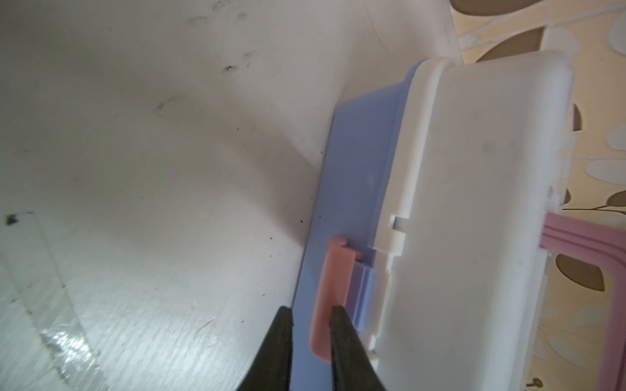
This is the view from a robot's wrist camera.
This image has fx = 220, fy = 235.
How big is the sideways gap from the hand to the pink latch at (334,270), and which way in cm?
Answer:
Right by 1 centimetre.
